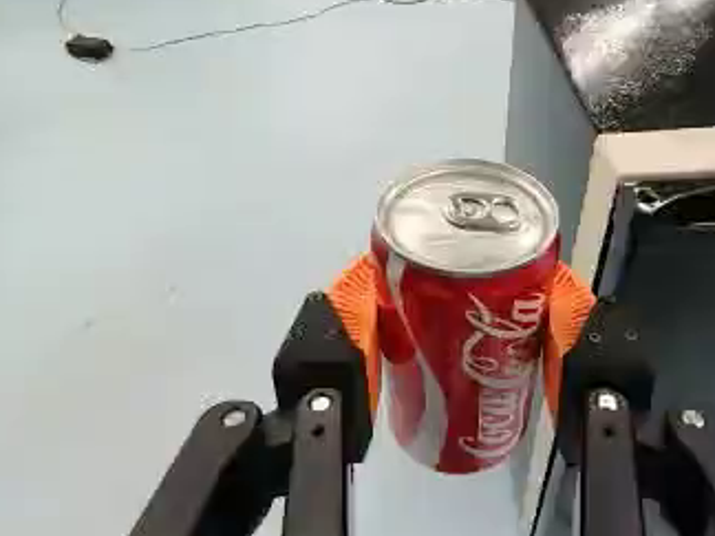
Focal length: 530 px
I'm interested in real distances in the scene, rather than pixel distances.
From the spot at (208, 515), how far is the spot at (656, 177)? 33.3 centimetres
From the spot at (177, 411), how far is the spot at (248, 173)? 76.5 centimetres
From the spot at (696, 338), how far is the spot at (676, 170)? 16.3 centimetres
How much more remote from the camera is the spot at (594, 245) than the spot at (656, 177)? 5.8 centimetres
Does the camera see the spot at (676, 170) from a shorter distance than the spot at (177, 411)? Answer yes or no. Yes
